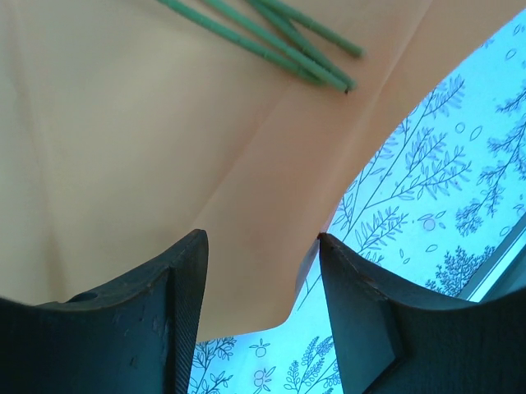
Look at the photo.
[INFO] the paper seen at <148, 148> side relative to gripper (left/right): Left
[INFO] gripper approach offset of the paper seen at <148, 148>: 47 millimetres
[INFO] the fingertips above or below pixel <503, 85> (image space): Below
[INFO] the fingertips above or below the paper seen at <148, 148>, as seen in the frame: Below
